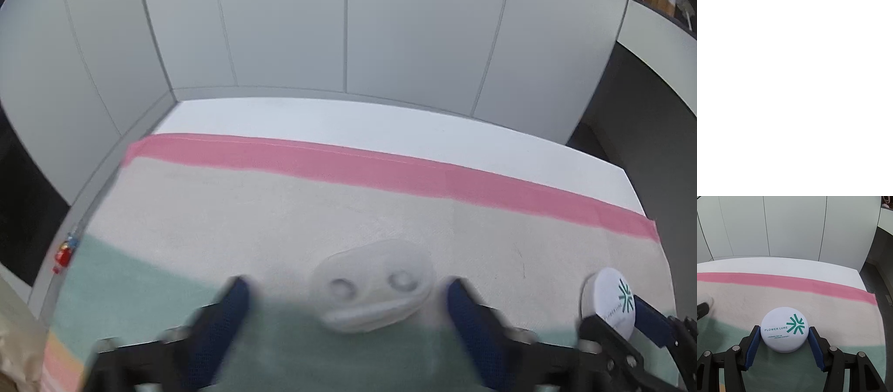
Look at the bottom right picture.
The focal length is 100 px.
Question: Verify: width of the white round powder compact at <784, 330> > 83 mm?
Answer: No.

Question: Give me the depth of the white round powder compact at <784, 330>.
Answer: Roughly 104 mm.

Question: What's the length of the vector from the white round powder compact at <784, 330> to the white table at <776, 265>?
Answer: Roughly 128 mm.

